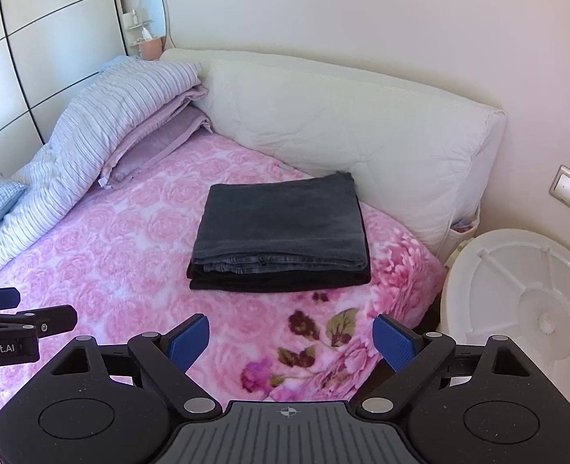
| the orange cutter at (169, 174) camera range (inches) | Orange cutter not found |
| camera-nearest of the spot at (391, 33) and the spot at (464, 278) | spot at (464, 278) |
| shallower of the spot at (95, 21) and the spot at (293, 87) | spot at (293, 87) |
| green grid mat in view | 0 |
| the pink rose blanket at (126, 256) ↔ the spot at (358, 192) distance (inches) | 22.4 |
